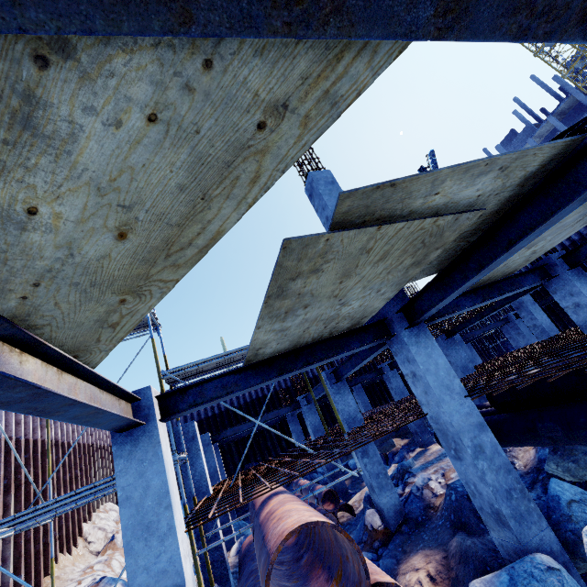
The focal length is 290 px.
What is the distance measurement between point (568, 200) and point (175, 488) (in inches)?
237

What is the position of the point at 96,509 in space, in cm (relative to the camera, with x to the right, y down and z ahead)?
(-937, 1029, 1398)

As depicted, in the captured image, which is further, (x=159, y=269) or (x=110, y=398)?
(x=110, y=398)

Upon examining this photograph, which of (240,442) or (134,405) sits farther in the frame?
(240,442)

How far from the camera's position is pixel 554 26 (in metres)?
1.05

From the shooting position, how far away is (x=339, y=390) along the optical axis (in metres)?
9.93

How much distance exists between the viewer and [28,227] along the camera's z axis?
4.52ft

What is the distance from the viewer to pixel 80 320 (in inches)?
84.6

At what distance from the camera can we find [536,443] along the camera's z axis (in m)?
5.87

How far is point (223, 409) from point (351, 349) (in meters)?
19.9

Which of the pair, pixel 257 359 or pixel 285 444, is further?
pixel 285 444

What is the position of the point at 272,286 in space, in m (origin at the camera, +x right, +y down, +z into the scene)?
(-0.20, -0.07, 2.84)

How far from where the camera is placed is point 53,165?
1186 mm

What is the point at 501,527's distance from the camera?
454 centimetres

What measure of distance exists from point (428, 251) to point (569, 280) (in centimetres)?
616

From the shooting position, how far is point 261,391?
23.8 meters

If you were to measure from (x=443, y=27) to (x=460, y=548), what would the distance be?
8.37 m

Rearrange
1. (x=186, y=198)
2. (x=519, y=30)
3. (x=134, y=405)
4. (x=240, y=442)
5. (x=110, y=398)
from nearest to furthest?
1. (x=519, y=30)
2. (x=186, y=198)
3. (x=110, y=398)
4. (x=134, y=405)
5. (x=240, y=442)

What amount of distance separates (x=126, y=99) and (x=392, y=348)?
590 centimetres

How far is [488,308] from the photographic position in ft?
31.6

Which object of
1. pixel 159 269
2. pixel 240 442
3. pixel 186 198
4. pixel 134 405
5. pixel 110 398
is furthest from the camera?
pixel 240 442

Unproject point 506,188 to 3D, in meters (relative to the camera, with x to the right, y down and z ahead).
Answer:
(2.22, -1.09, 3.05)

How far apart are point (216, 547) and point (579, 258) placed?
11498 millimetres
